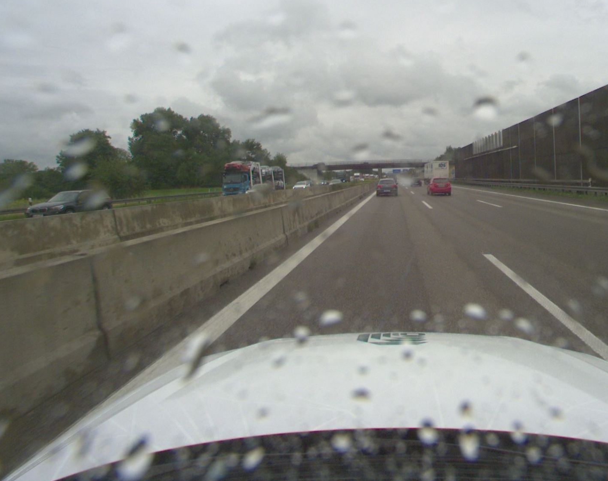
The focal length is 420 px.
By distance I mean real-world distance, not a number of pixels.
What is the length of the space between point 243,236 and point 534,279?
4675mm

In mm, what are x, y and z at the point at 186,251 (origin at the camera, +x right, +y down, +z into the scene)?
(-1367, 90, 5532)

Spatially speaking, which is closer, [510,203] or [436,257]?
[436,257]

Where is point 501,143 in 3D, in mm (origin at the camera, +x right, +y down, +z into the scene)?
(25738, -12175, 49675)

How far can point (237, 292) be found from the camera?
6070 mm

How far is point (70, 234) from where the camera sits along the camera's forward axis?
9.58 m

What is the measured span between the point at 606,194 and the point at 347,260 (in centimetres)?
2158

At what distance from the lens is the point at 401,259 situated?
7.59 m

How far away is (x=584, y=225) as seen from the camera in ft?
36.3

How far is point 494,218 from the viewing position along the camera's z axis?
13.7m

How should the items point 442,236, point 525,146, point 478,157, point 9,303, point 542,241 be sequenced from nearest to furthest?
point 9,303 < point 542,241 < point 442,236 < point 525,146 < point 478,157

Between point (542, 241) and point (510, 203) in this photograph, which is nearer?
point (542, 241)

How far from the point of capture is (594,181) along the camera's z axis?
23.5 metres

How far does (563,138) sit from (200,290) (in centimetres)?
3377

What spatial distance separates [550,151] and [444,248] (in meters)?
31.6

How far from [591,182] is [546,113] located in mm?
12717

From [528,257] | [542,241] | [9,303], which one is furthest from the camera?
[542,241]

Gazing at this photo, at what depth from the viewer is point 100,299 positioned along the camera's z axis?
162 inches

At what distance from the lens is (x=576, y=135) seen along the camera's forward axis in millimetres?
27421

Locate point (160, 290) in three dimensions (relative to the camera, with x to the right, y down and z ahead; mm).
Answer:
(-1462, 487, 4981)

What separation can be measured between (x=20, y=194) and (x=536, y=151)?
87.5 metres

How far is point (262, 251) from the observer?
818 centimetres

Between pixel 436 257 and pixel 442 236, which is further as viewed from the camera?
pixel 442 236
